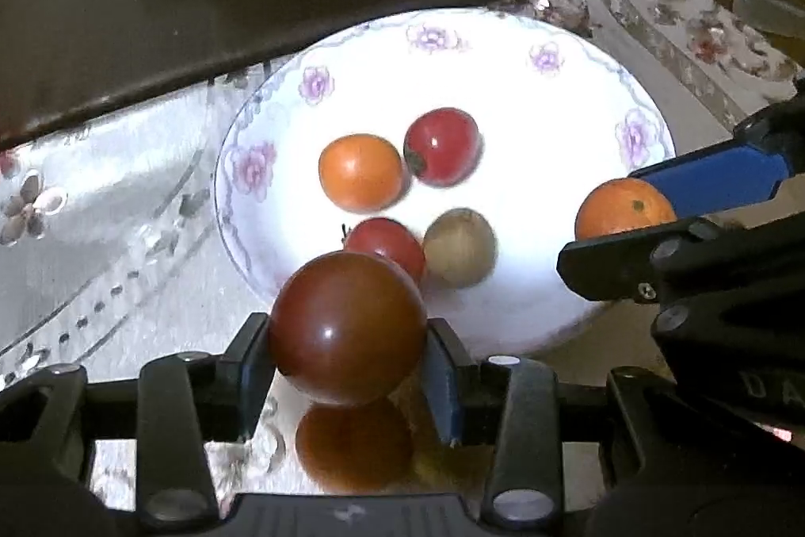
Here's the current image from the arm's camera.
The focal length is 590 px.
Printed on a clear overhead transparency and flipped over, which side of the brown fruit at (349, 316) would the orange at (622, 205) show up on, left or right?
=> Left.
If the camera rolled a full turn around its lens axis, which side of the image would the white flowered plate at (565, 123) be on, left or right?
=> Right.
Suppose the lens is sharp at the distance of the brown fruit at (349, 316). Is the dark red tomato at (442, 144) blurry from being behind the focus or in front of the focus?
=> Behind the focus.
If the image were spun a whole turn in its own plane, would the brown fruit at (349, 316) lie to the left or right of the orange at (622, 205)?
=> Left.
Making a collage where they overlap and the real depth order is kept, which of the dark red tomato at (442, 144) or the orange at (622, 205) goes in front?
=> The orange.
